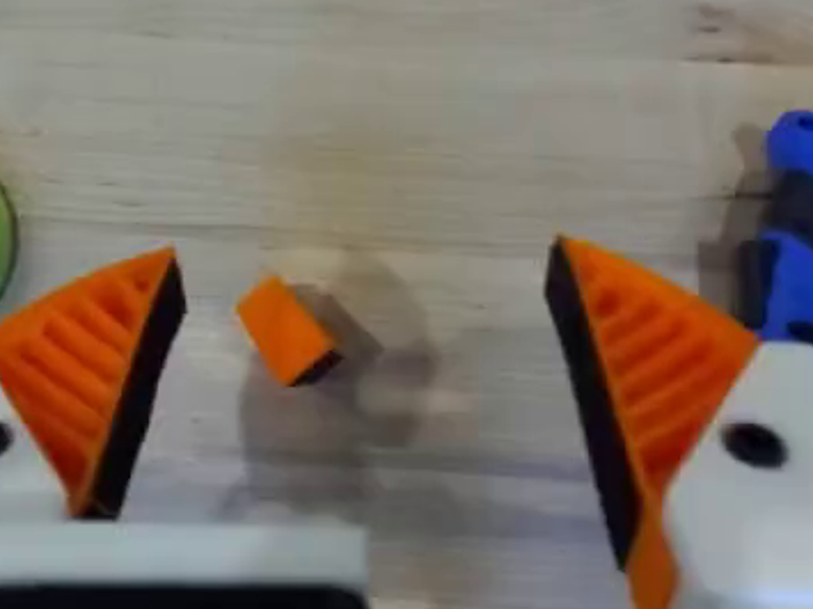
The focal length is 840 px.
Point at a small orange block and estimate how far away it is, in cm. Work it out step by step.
Location: (289, 335)
Edge pixels: (261, 355), (308, 314)
Size in the image = sqrt((308 - 261)^2 + (355 - 314)^2) = 62 px
True size: about 2.1 cm
Distance from the camera = focal length * true size / size in the image = 840 * 2.1 / 62 = 28.5 cm
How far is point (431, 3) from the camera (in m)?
0.38
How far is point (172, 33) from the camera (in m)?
0.38
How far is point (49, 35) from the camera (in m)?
0.39
